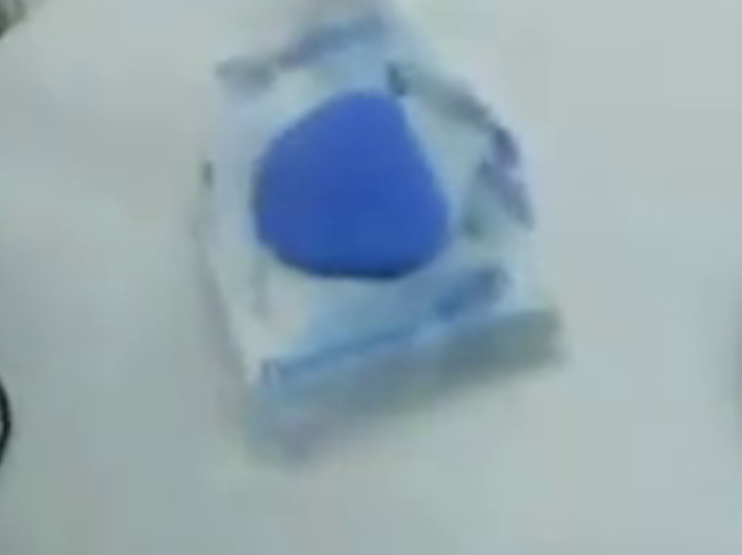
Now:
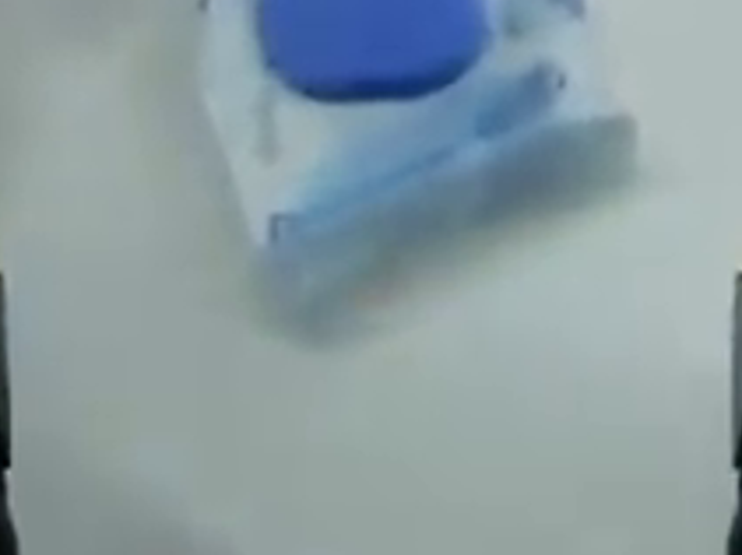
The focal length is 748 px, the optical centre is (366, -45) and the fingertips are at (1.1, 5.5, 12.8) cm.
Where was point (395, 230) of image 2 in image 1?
[365, 391]
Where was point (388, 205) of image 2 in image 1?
[361, 368]
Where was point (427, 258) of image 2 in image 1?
[388, 408]
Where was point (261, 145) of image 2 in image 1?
[256, 306]
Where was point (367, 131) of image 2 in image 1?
[346, 303]
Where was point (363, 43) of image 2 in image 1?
[345, 230]
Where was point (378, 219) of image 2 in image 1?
[351, 380]
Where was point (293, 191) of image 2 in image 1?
[283, 344]
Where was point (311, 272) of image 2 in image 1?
[292, 418]
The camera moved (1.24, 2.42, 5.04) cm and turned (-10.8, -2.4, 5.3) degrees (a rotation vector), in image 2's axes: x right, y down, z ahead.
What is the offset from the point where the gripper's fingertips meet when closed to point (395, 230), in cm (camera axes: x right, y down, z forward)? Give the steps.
Match in image 1: (365, 391)
Lens distortion: too large to triangulate
Estimated depth ≈ 17.9 cm
Right of the camera ≈ 0.7 cm
Down from the camera ≈ 6.9 cm
From the fingertips = (right, down, depth) - fingertips = (0.7, 6.9, 17.9) - (1.1, 5.5, 12.8) = (-0.4, 1.4, 5.1) cm
Between the fingers? no
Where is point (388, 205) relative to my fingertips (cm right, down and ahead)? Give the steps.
Match in image 1: (361, 368)
Lens distortion: too large to triangulate
Estimated depth ≈ 17.8 cm
Right of the camera ≈ 0.6 cm
Down from the camera ≈ 6.2 cm
From the fingertips = (right, down, depth) - fingertips = (0.6, 6.2, 17.8) - (1.1, 5.5, 12.8) = (-0.5, 0.7, 5.0) cm
Between the fingers? no
